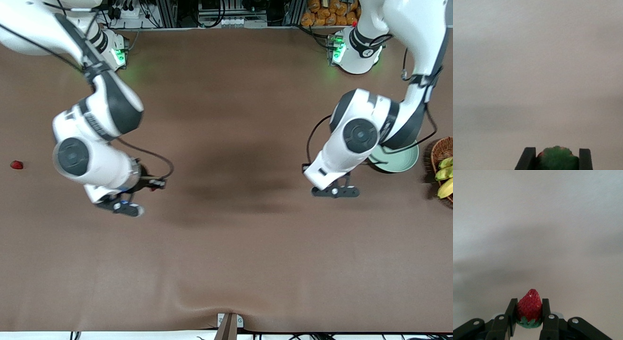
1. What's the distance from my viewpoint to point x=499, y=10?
Somewhere near 282 mm.
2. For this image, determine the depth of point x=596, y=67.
About 277 mm.
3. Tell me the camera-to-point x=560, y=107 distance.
Depth: 299 mm.
